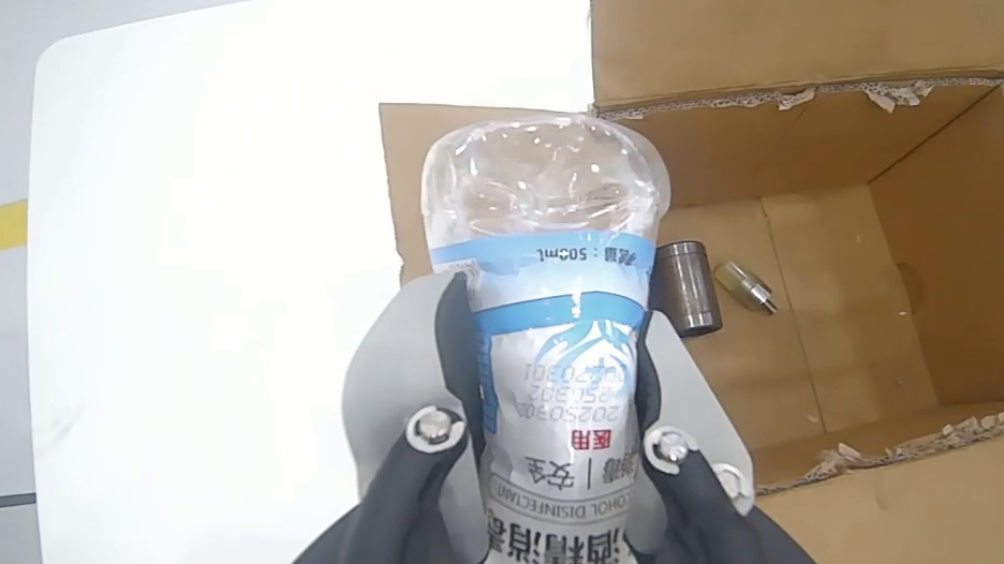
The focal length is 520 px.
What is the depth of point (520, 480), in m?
0.12
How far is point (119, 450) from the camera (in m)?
0.38
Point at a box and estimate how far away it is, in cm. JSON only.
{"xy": [985, 252], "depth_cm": 38.0}
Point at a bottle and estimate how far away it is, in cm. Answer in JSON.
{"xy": [546, 209], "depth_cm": 11.5}
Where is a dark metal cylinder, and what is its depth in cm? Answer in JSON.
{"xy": [680, 284], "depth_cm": 39.8}
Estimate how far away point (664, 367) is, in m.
0.12
